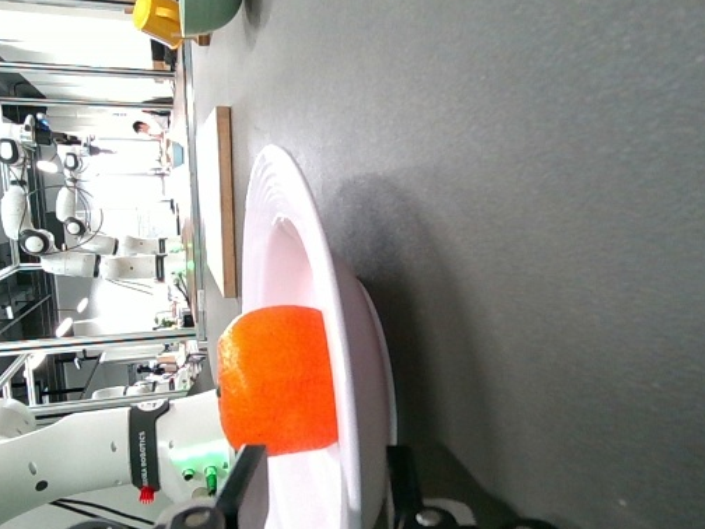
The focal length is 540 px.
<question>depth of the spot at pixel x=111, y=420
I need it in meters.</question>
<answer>0.736 m</answer>
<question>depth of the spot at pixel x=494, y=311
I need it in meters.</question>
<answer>0.136 m</answer>
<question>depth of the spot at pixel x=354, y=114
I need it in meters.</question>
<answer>0.228 m</answer>
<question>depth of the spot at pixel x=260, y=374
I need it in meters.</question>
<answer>0.190 m</answer>
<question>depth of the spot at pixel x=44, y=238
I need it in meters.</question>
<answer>2.404 m</answer>
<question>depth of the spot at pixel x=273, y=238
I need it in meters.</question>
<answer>0.271 m</answer>
